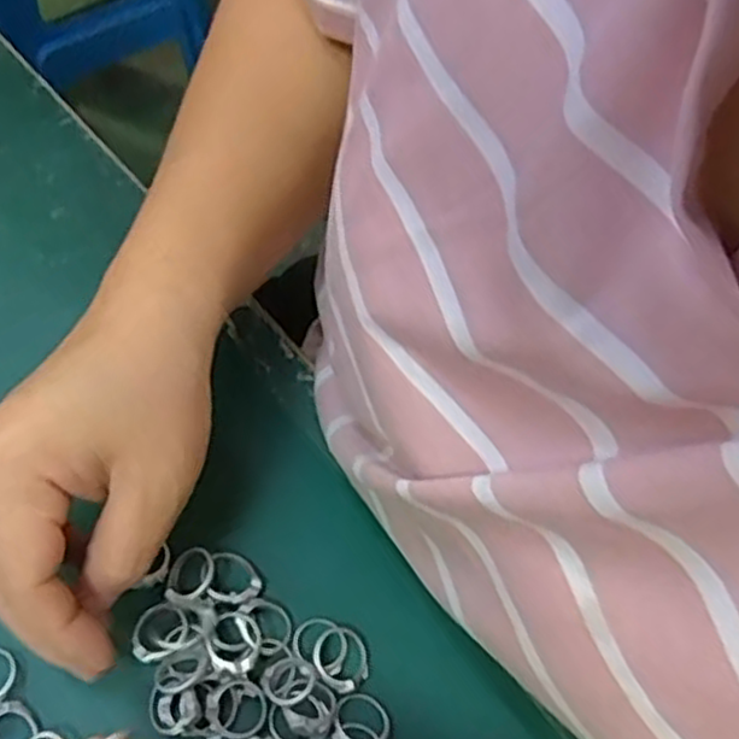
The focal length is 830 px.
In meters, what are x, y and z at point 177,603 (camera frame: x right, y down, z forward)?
(-0.072, 0.087, 0.297)

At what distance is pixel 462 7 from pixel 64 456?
0.158m

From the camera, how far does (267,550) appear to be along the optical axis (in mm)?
320

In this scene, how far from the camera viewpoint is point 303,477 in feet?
1.104

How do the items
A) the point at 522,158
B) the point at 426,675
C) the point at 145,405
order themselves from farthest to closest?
the point at 426,675, the point at 145,405, the point at 522,158

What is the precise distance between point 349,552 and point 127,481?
0.348ft

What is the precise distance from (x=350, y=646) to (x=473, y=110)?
19.1 centimetres

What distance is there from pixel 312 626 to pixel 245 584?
30mm

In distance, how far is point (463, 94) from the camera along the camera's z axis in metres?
0.208

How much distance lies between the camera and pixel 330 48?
0.308 metres

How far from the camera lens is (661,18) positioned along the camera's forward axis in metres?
0.163

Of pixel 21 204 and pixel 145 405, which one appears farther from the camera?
pixel 21 204

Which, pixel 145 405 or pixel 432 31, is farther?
pixel 145 405

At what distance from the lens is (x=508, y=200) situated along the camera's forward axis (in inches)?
7.94

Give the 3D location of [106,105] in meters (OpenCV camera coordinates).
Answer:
(-0.409, -0.404, 1.267)

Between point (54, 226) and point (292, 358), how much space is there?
0.440 ft

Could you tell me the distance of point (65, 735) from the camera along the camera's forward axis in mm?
279

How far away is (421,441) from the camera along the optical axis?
25.1 centimetres

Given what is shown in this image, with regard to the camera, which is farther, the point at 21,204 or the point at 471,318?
the point at 21,204

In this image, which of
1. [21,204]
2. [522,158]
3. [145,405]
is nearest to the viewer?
[522,158]

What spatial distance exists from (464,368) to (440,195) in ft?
0.148

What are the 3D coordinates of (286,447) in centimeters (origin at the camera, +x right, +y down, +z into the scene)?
(-3.6, 3.3, 34.4)

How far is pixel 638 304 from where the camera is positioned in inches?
7.31
